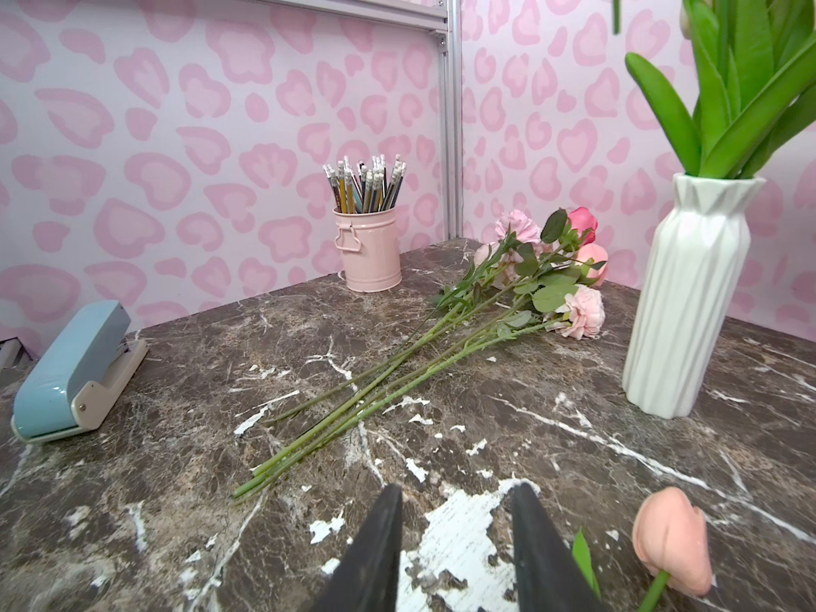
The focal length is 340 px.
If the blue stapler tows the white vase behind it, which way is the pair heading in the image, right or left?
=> left
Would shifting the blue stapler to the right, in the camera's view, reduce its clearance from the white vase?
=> yes
